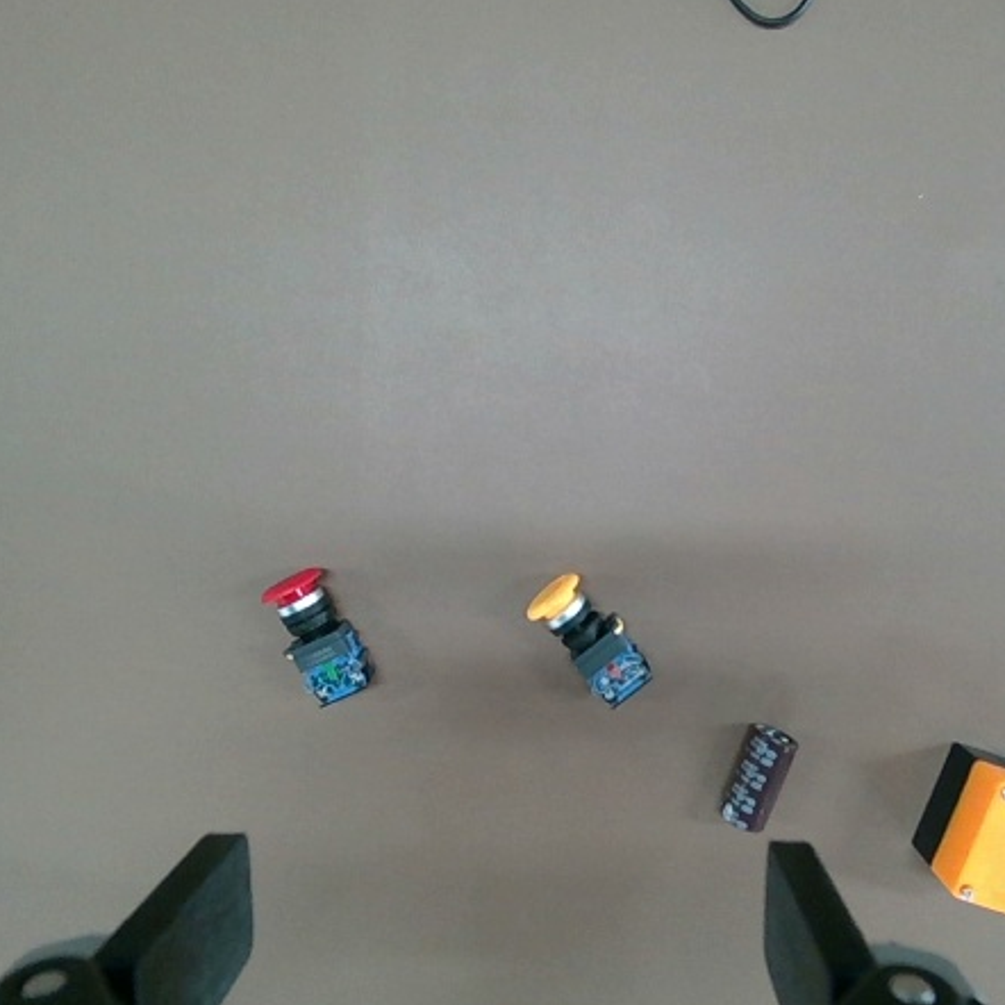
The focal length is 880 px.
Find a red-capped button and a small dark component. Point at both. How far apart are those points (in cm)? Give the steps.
Red-capped button: at (298, 585), depth ≈ 51.5 cm
Small dark component: at (762, 765), depth ≈ 54.2 cm
Gap across the image ≈ 29.9 cm
Depth gap = 54.2 − 51.5 = 2.7 cm
Straight-line distance = √(gap across the image² + depth gap²) = √(29.9² + 2.7²) = 30.0 cm
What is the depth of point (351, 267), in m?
0.515
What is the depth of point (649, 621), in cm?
55.1
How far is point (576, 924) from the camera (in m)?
0.580
